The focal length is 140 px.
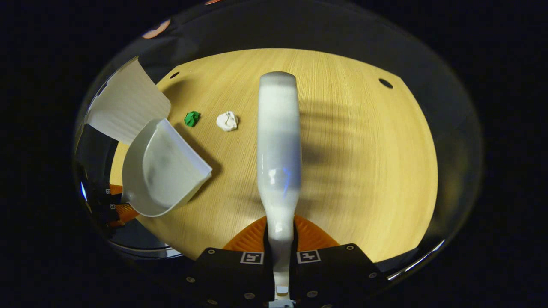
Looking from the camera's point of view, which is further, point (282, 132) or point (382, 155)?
point (382, 155)

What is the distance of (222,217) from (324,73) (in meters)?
0.417

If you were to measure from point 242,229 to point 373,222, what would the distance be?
0.743ft

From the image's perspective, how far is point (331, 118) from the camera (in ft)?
0.751

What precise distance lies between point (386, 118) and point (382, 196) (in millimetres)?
194

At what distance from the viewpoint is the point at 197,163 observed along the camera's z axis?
0.216 m

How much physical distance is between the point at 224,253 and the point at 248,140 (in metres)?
0.194

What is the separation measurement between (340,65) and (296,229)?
17.66 inches

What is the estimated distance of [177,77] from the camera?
33.6 centimetres

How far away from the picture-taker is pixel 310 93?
0.249 meters

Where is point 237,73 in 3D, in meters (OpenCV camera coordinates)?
(-0.097, -0.247, 0.286)

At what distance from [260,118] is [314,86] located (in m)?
0.233

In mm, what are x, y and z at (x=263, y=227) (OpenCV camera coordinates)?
(-10, 70, 106)

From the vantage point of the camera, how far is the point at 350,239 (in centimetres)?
16.6

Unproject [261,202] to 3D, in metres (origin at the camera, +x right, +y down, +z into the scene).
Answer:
(-0.020, 0.078, 0.198)

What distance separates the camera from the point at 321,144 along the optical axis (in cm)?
21.6

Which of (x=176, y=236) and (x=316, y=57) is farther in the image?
(x=316, y=57)

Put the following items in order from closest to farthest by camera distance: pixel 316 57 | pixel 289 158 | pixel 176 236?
1. pixel 289 158
2. pixel 176 236
3. pixel 316 57

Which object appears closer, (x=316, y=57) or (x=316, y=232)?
(x=316, y=232)

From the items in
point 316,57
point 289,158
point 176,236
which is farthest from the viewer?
point 316,57

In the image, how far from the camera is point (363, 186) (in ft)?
0.626

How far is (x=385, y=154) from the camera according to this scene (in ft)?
0.663

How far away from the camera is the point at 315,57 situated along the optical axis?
0.291m
